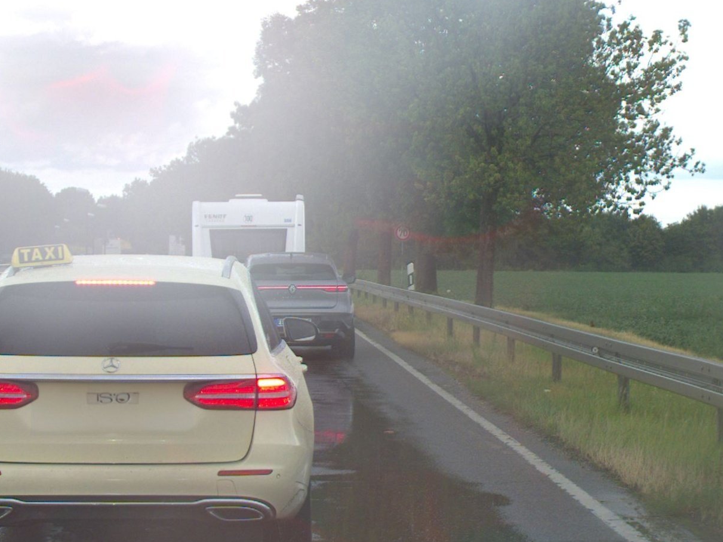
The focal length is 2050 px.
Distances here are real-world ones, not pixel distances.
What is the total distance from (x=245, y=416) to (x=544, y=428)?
879 centimetres

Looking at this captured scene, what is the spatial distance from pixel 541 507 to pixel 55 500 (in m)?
4.16

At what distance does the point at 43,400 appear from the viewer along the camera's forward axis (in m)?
8.83

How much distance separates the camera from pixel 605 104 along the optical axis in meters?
60.4

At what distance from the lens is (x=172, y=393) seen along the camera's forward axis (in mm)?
8870

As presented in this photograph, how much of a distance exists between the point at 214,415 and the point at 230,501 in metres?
0.41

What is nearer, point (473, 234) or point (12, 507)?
point (12, 507)

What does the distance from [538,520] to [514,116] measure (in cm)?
4601

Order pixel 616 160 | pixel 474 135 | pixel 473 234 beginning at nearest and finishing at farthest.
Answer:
pixel 616 160 → pixel 474 135 → pixel 473 234

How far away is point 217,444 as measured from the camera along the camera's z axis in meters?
8.86

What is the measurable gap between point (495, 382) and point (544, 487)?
9.20 m

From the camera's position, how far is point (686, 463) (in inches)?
536

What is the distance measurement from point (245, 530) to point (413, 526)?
0.73 metres

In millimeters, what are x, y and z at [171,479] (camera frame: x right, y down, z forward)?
(-825, 900, 8886)

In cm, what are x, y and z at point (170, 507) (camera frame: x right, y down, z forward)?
(-82, 101, 879)

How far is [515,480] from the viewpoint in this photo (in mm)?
13591

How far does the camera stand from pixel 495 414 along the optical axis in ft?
63.1

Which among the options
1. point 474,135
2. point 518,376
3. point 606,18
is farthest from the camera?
point 474,135

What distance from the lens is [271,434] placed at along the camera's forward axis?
8.91 meters

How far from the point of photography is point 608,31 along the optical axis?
54227 millimetres

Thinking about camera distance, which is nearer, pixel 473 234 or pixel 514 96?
pixel 514 96

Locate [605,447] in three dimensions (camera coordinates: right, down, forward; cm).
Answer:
(178, 128, 1498)

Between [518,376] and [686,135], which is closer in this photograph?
[518,376]
